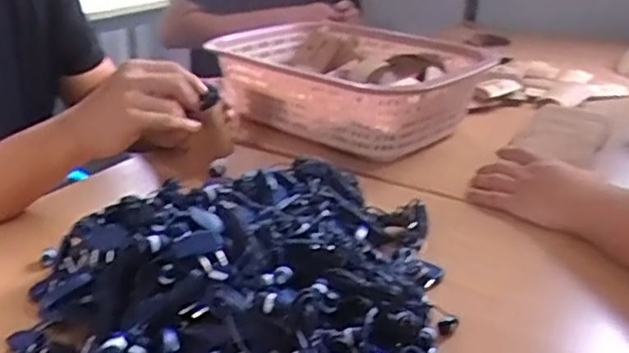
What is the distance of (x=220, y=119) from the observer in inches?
29.80

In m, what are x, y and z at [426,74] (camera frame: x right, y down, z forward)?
(0.150, -0.137, 0.878)

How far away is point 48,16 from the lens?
95.6cm

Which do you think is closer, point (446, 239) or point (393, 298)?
point (393, 298)

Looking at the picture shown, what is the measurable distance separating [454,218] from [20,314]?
16.23 inches

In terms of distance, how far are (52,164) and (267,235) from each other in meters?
0.285

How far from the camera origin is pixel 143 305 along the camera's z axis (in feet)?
1.495

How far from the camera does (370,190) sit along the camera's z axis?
2.554ft

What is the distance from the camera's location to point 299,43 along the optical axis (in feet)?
3.460

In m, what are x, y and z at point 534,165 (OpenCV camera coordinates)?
(0.229, -0.012, 0.685)

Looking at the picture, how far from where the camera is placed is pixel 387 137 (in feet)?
2.594

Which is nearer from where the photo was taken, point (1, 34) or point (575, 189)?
point (575, 189)

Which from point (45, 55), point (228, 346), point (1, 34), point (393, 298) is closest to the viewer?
point (228, 346)

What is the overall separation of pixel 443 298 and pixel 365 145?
0.291 meters

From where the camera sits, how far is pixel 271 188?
2.006 ft

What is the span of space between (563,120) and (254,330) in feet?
1.934

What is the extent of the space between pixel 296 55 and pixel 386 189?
0.383m

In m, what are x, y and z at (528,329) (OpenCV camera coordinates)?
(0.177, 0.127, 0.544)

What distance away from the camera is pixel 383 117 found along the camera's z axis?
78.4cm

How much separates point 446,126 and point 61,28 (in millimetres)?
587

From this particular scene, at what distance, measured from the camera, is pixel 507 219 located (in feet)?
2.195

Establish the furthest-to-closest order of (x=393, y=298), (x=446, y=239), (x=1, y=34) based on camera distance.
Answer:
1. (x=1, y=34)
2. (x=446, y=239)
3. (x=393, y=298)

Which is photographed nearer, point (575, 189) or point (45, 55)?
point (575, 189)
